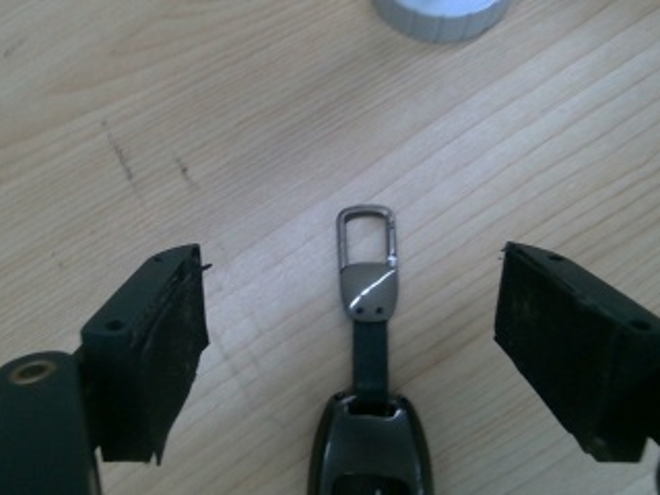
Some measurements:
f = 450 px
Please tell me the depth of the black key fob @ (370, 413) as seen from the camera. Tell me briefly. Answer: The camera sees the black key fob @ (370, 413) at a depth of 15 cm.
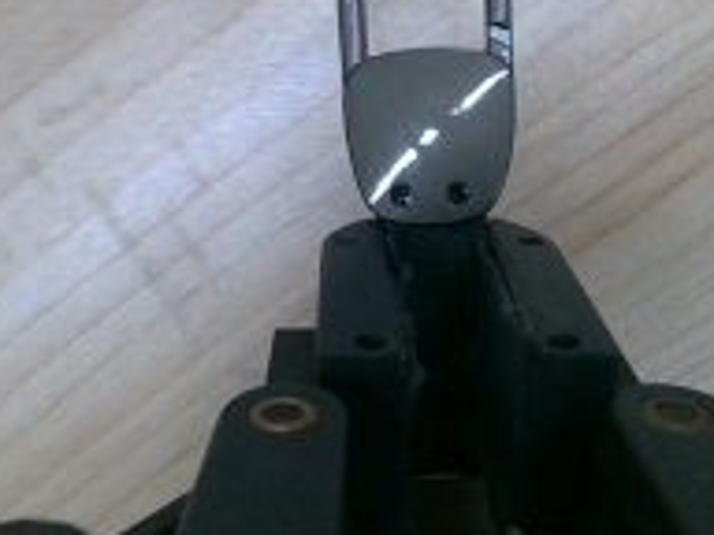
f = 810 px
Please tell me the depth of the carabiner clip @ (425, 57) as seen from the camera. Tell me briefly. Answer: The camera sees the carabiner clip @ (425, 57) at a depth of 10 cm.
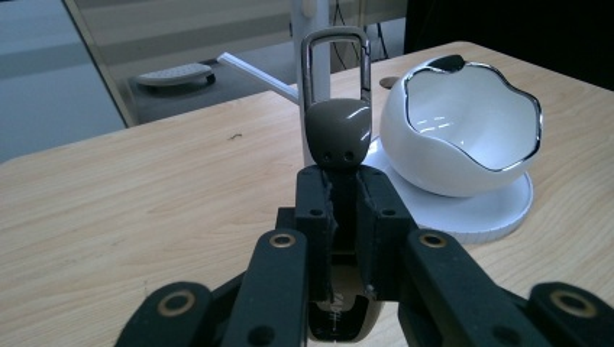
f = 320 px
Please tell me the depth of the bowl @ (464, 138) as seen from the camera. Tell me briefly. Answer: The camera sees the bowl @ (464, 138) at a depth of 33 cm.
